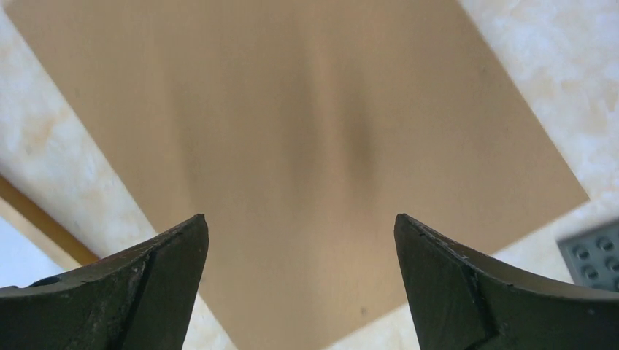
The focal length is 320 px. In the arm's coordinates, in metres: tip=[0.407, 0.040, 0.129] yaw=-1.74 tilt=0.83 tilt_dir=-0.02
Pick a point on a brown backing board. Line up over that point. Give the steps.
Brown backing board: at (299, 118)
Where the gripper would land: (323, 195)
Offset right in the picture ≈ -0.020 m
Offset up in the picture ≈ 0.062 m
Picture right, in the arm's axes = (cos(yaw), sin(yaw)) = (cos(-1.74), sin(-1.74)) = (-0.168, -0.986)
Picture up, in the arm's axes = (-sin(yaw), cos(yaw)) = (0.986, -0.168)
Move = offset right × picture right + offset up × picture up = -0.020 × (-0.168, -0.986) + 0.062 × (0.986, -0.168) = (0.064, 0.009) m
Goal = tip + move = (0.407, 0.040) + (0.064, 0.009) = (0.471, 0.049) m
Distance to move = √(0.064² + 0.009²) = 0.065 m
Lined up before the move (within 0.02 m)? 0.065 ≥ 0.02, so no
